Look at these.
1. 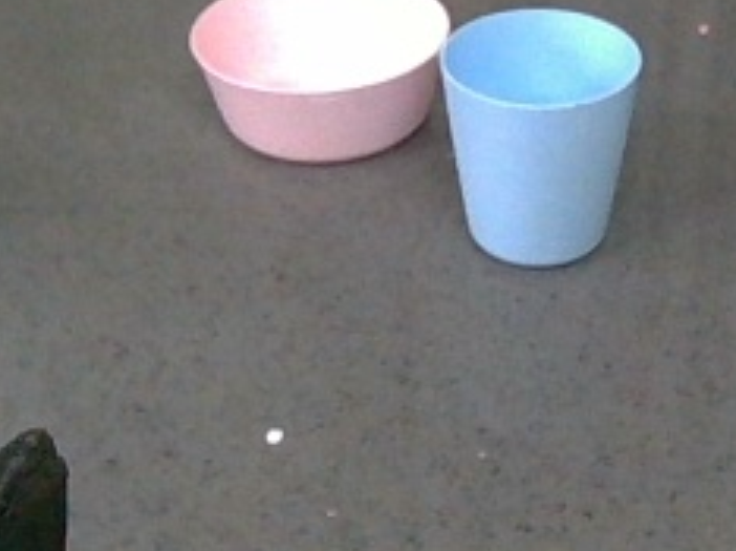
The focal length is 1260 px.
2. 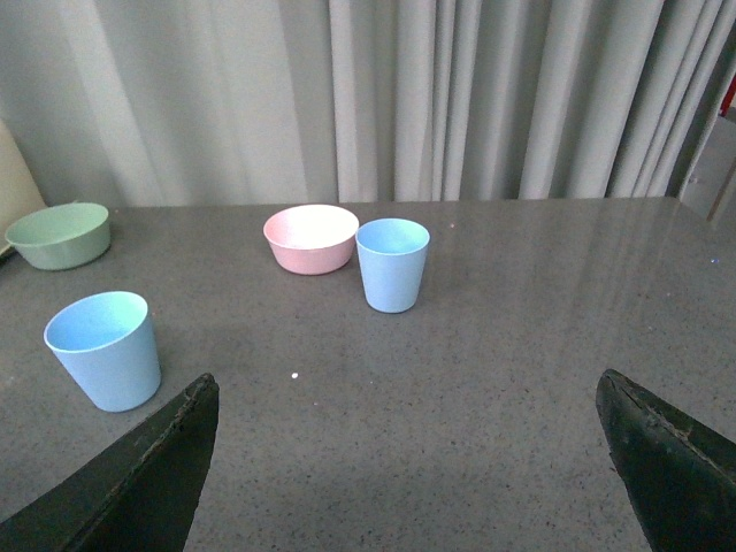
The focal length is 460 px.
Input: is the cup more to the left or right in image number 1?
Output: right
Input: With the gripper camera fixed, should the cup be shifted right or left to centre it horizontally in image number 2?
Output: right
